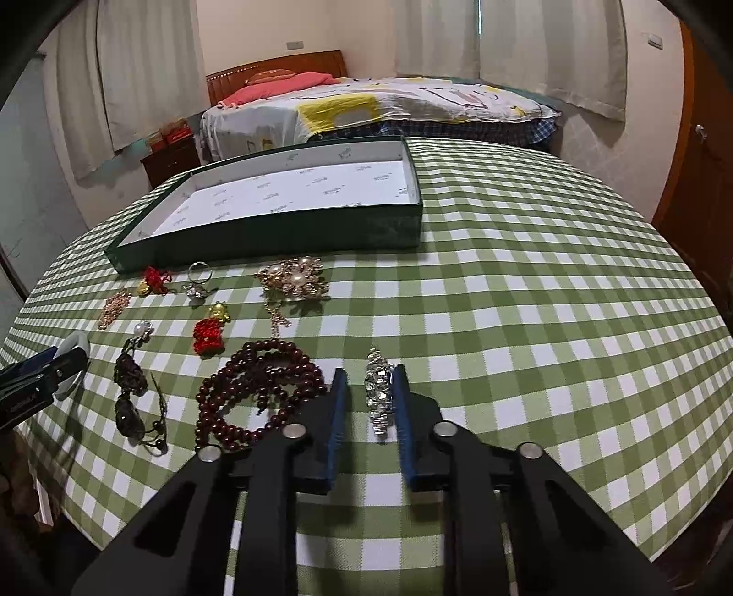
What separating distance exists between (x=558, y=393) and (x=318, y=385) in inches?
4.74

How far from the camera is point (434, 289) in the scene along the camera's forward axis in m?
0.17

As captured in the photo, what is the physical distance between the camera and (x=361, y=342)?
14.9cm

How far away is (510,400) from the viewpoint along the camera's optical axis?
0.386ft

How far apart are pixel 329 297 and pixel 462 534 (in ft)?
0.49

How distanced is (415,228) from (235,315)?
0.441 feet

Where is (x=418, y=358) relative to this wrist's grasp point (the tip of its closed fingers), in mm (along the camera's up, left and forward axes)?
(10, -23, 11)

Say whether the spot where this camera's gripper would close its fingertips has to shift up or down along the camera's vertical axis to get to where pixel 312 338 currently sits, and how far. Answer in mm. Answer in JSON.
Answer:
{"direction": "up", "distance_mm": 19}

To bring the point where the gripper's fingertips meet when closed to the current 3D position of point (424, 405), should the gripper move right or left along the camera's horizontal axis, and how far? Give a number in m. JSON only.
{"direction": "right", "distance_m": 0.017}

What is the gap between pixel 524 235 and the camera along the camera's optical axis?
0.21 meters

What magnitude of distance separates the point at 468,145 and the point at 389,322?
48.2cm

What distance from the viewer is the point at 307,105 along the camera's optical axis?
517 mm

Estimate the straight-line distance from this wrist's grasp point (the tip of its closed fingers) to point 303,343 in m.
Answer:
0.05

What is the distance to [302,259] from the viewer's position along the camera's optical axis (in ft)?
0.59

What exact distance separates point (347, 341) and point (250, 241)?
11.6 cm

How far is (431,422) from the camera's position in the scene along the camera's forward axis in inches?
3.24

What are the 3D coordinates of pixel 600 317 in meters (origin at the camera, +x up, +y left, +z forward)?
(-0.007, -0.156, 0.144)

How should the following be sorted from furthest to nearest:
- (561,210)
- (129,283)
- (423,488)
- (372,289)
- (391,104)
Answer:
(391,104), (561,210), (129,283), (372,289), (423,488)

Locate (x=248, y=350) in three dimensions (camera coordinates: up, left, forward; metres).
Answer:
(-0.023, 0.065, 0.138)

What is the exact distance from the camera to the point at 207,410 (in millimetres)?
116

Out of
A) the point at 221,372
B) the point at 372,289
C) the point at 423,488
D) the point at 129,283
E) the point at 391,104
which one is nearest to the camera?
the point at 423,488

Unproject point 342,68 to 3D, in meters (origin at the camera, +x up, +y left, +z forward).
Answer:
(2.453, 0.287, 2.103)

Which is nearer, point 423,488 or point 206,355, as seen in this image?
point 423,488

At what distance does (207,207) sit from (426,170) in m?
0.28

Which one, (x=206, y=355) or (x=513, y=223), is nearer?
(x=206, y=355)

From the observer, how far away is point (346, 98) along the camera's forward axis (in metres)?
0.55

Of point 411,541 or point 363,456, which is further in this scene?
point 363,456
